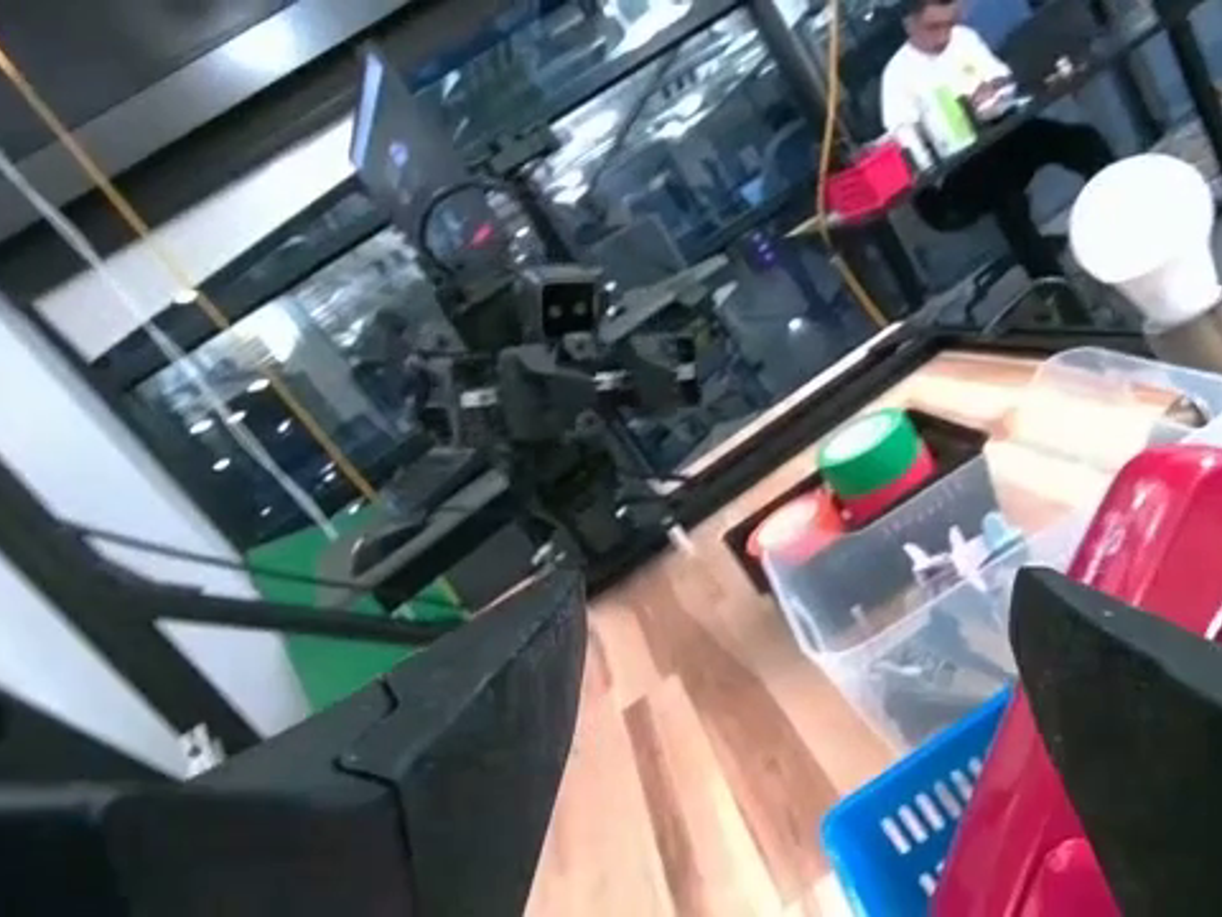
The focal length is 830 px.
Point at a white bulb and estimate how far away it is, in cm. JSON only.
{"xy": [1144, 207], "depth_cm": 36.2}
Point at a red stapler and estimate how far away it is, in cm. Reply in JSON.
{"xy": [1218, 546], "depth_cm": 21.5}
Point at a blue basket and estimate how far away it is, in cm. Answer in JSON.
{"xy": [889, 826], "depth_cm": 27.3}
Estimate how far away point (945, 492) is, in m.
0.451
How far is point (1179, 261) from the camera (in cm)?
36.3
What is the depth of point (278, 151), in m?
3.561
